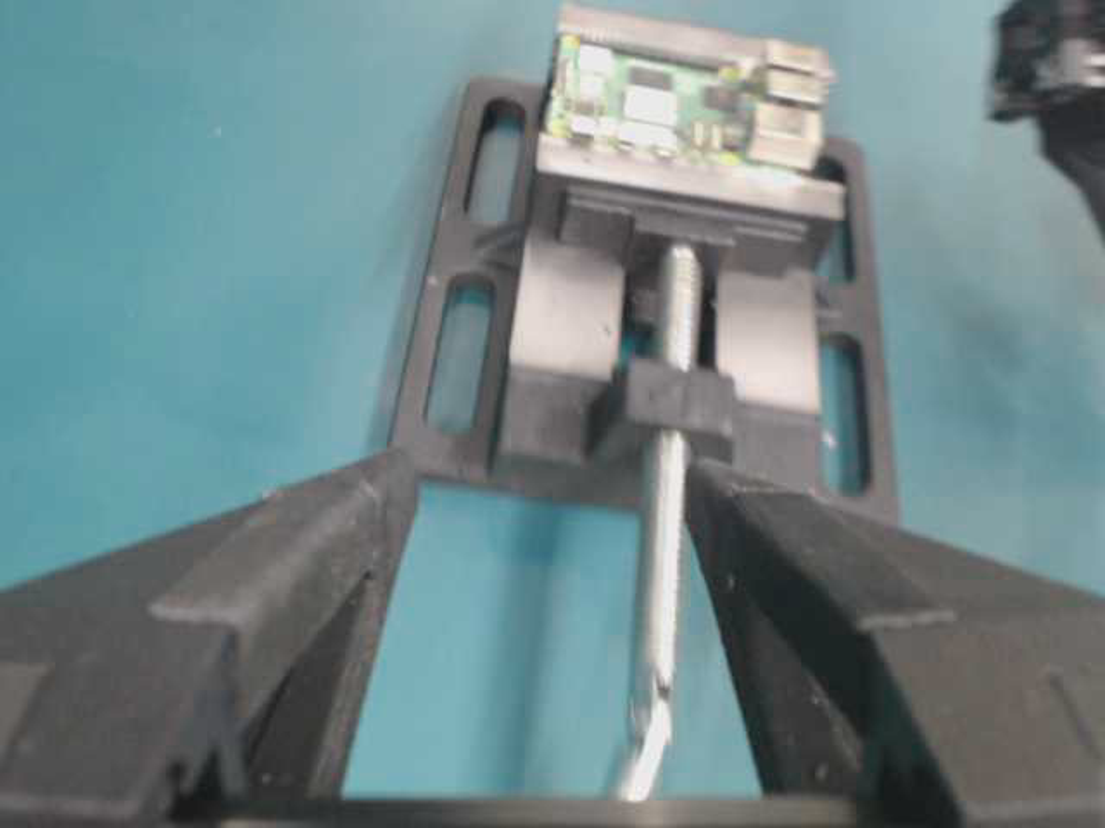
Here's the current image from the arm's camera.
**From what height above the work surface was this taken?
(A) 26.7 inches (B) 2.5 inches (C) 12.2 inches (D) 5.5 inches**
(C) 12.2 inches

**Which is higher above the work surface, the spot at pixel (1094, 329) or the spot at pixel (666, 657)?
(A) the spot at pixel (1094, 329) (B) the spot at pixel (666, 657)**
(B) the spot at pixel (666, 657)

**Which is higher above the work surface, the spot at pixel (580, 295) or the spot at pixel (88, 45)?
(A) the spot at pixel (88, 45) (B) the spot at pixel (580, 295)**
(B) the spot at pixel (580, 295)

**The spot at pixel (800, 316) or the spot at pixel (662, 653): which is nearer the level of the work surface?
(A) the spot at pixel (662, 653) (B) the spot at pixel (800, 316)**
(B) the spot at pixel (800, 316)

